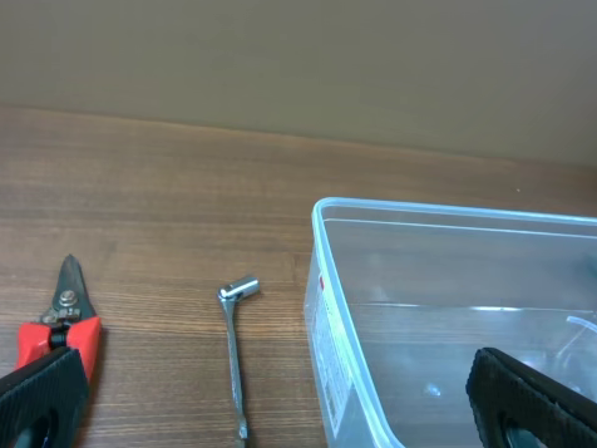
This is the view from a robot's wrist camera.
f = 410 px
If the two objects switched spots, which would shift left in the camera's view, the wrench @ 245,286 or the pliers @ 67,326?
The wrench.

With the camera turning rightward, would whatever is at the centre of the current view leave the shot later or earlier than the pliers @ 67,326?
Later.

